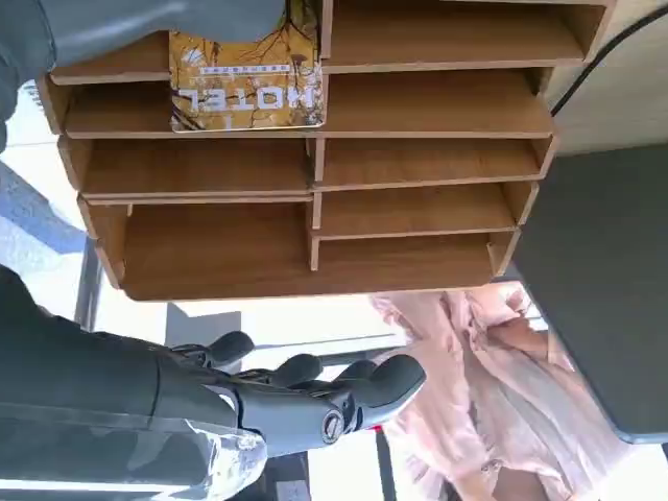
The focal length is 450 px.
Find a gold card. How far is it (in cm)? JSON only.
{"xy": [245, 78], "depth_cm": 16.0}
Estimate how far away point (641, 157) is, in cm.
34.4
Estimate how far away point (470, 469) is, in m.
0.780
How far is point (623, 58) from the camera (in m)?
0.285
